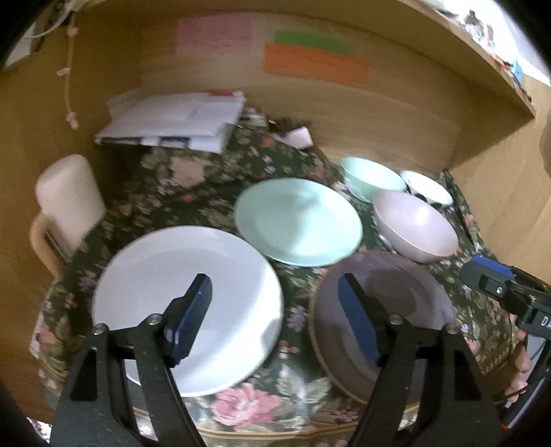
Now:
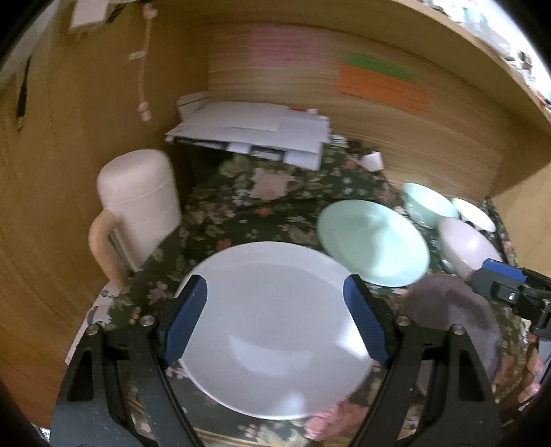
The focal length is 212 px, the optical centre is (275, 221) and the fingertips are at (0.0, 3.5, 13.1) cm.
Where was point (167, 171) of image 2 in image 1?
[84, 173]
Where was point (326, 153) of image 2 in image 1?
[240, 134]
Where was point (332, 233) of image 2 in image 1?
[252, 214]
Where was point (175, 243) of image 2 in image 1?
[98, 235]
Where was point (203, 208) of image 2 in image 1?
[131, 200]
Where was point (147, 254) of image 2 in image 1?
[75, 247]
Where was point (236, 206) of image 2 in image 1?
[162, 195]
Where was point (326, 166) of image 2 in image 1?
[241, 147]
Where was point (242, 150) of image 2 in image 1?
[153, 142]
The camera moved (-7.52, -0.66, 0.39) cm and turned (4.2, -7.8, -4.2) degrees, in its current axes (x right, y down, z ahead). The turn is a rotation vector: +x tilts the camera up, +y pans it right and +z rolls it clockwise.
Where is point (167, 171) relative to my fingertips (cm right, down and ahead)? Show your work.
Same point in image 1: (84, 173)
Lens distortion: too large to triangulate
Depth ~ 17.8 cm
Right of the camera ~ -10.2 cm
Down from the camera ~ -4.8 cm
From the fingertips = (right, down, depth) - fingertips = (-10.2, -4.8, 17.8) - (0.0, 3.5, 13.1) = (-10.2, -8.3, 4.7) cm
Between the fingers? no
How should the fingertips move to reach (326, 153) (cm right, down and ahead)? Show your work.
Same point in image 1: (240, 134)
Lens distortion: too large to triangulate
Depth ~ 29.3 cm
Right of the camera ~ 7.6 cm
Down from the camera ~ -9.9 cm
From the fingertips = (right, down, depth) - fingertips = (7.6, -9.9, 29.3) - (0.0, 3.5, 13.1) = (7.6, -13.4, 16.2) cm
Between the fingers? no
